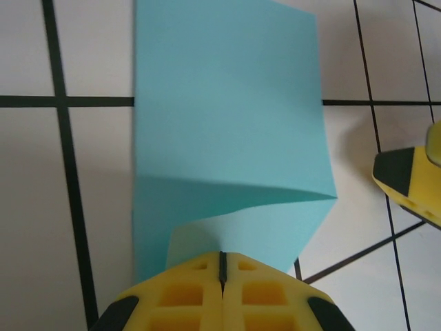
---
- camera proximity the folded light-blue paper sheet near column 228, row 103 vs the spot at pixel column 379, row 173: the folded light-blue paper sheet near column 228, row 103
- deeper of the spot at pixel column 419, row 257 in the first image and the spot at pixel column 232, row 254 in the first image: the spot at pixel column 419, row 257 in the first image
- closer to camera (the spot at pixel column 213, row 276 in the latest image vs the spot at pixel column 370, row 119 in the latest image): the spot at pixel column 213, row 276 in the latest image
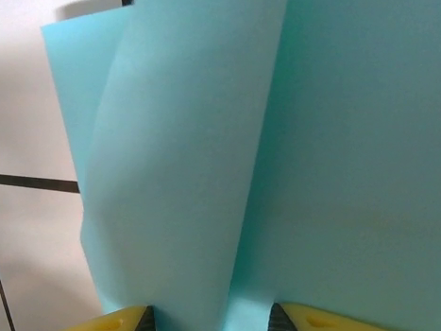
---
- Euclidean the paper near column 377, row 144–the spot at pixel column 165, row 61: 0.046 m
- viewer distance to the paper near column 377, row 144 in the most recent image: 0.070 m
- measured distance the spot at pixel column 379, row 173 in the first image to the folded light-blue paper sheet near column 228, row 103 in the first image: 0.097 m
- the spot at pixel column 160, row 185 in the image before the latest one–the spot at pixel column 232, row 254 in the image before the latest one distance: 0.042 m
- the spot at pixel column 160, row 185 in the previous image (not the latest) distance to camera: 0.112 m
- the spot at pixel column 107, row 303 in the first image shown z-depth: 0.097 m
